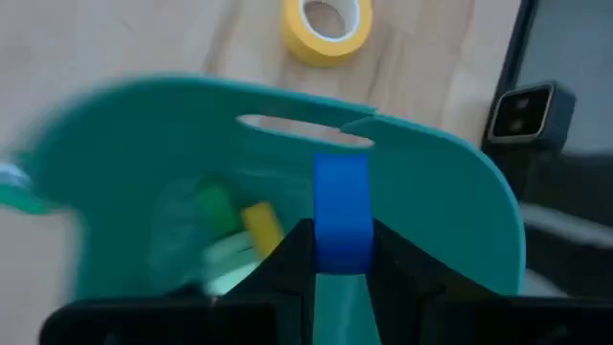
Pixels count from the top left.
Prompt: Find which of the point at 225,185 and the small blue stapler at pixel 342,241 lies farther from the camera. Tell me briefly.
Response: My answer is the point at 225,185.

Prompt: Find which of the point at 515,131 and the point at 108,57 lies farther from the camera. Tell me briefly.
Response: My answer is the point at 515,131.

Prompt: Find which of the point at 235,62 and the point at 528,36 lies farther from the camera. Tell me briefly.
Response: My answer is the point at 528,36.

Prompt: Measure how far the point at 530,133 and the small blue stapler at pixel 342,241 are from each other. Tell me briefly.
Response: It's about 21.8 cm.

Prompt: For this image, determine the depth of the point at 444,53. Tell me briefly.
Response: That's 26.5 cm.

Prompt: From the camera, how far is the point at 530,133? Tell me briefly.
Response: I'd estimate 23.2 cm.

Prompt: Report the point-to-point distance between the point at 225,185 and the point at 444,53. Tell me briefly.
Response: Estimated: 21.4 cm.

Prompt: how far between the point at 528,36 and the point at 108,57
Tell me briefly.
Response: 35.1 cm or so.

